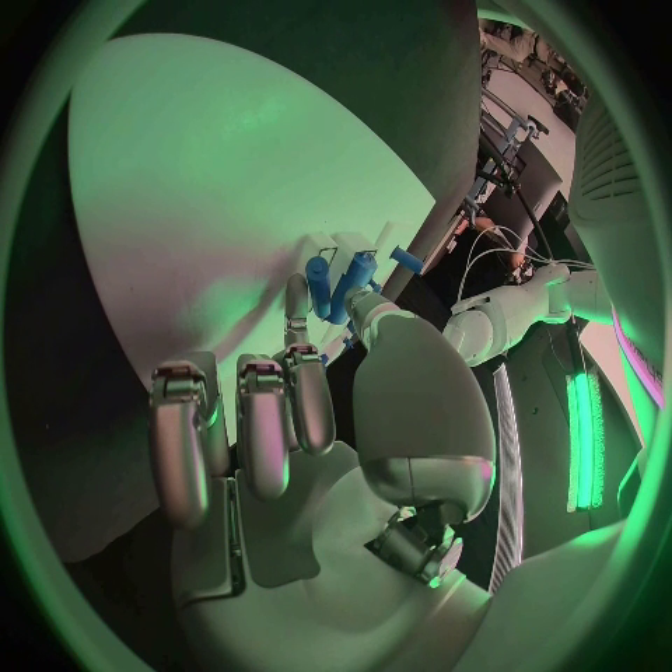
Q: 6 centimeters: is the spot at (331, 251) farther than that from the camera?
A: yes
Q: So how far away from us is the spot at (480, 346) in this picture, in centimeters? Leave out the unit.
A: 27.9
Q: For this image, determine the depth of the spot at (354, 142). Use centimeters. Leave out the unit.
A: 8.6
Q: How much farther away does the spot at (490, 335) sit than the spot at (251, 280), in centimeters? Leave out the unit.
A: 17.3
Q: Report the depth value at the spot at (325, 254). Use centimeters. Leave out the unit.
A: 11.8
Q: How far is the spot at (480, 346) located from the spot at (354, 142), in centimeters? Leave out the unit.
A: 34.0
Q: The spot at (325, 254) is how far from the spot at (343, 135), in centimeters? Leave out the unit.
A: 5.9
